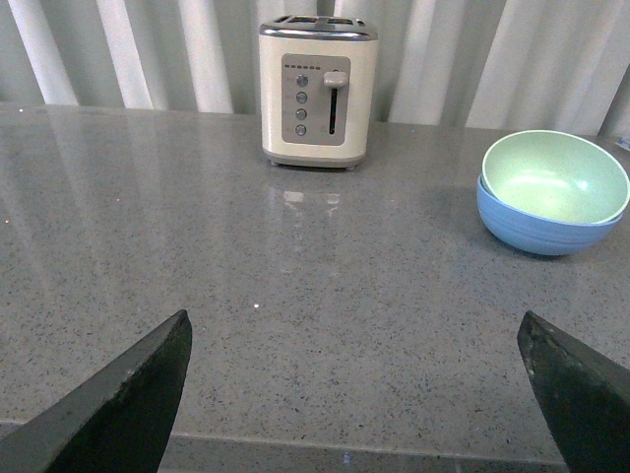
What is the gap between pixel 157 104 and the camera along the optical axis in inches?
31.66

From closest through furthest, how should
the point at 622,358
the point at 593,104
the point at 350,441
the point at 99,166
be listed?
the point at 350,441, the point at 622,358, the point at 99,166, the point at 593,104

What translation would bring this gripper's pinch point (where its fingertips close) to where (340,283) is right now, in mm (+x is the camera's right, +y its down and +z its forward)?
(14, 15, 253)

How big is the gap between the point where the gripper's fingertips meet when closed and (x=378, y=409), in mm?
170

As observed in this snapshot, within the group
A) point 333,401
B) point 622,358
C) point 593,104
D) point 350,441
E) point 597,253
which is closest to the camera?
point 350,441

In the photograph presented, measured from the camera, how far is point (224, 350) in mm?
282

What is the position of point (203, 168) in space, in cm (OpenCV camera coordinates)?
(-16.3, -10.8, 57.3)

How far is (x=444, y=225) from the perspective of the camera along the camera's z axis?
1.484 feet

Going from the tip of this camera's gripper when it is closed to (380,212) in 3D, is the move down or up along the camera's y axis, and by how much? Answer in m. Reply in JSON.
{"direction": "up", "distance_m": 0.057}

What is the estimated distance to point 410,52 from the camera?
711mm

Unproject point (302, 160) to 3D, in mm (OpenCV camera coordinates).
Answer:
(-17, -114, 545)

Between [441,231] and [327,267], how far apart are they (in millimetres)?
150

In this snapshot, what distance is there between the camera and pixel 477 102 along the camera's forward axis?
0.765 metres

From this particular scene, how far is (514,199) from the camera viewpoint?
17.66 inches

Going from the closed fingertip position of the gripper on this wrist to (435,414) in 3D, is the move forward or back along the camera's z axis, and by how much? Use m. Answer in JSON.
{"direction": "forward", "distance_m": 0.142}

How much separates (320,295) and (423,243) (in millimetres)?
141

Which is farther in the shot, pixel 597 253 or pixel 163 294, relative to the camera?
pixel 597 253

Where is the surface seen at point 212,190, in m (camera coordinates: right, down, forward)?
(-0.133, -0.067, 0.509)

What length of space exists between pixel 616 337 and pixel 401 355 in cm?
17.7

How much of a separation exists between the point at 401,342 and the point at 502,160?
0.263m

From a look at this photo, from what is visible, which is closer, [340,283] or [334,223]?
[340,283]

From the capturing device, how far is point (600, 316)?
1.071 feet

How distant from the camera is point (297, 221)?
448 mm

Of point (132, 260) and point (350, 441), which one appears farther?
point (132, 260)

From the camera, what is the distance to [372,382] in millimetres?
263

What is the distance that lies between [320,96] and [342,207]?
0.476 ft
